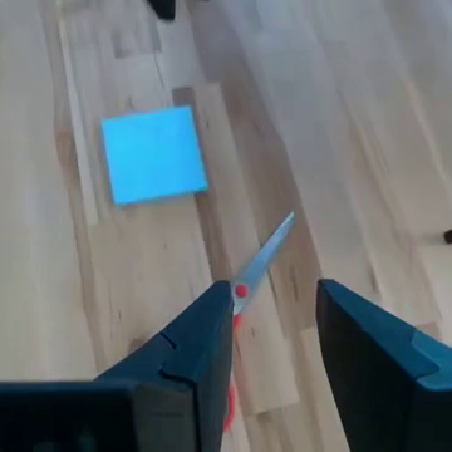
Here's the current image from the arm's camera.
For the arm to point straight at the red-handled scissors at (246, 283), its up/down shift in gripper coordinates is 9.6 cm down.
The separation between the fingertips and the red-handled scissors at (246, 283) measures 21.2 cm.
